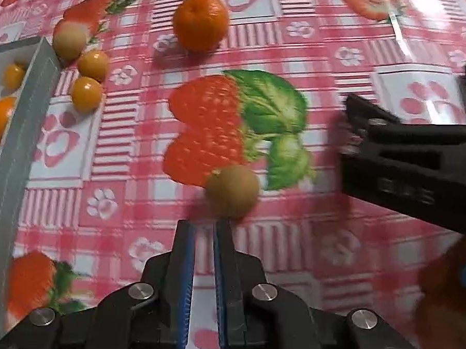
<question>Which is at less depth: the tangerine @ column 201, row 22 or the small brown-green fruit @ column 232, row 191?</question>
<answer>The small brown-green fruit.</answer>
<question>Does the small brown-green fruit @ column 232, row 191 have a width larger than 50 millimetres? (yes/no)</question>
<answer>No.</answer>
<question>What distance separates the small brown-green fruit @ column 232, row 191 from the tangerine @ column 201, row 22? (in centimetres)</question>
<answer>Approx. 11.3 centimetres.</answer>
